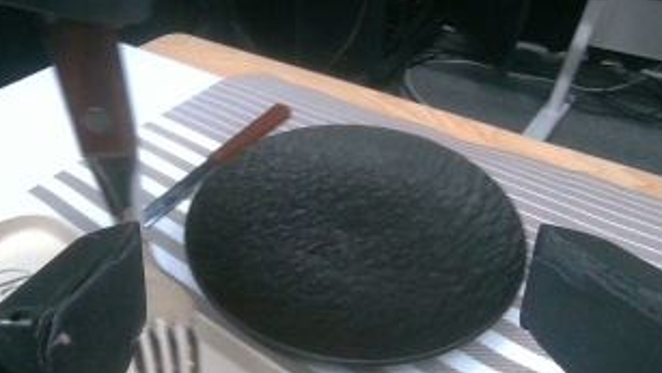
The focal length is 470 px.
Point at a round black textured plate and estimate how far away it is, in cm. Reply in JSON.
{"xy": [359, 233], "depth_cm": 30.3}
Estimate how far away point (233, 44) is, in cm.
154.9
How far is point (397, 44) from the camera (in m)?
1.69
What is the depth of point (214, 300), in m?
0.25
